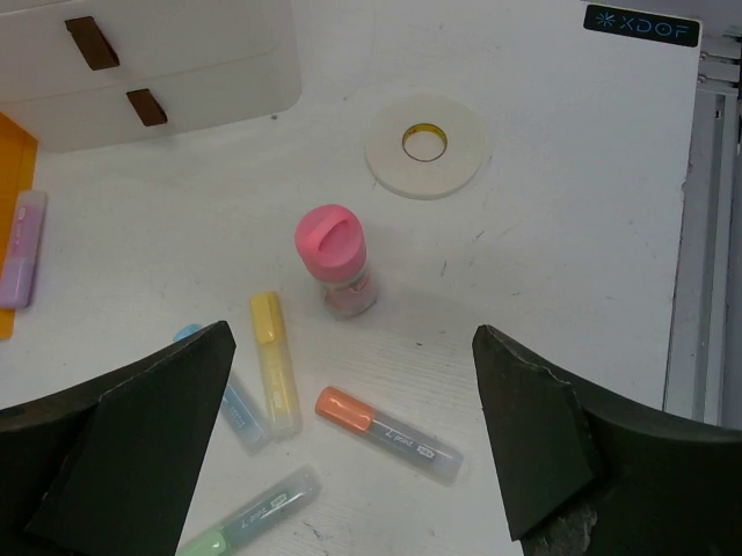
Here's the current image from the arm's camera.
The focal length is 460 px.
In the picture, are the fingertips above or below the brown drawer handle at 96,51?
Below
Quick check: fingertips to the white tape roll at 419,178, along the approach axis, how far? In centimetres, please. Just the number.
25.3
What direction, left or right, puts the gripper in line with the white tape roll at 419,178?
right
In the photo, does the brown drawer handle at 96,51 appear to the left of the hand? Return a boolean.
True
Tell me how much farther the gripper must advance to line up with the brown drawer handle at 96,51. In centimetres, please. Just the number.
26.9
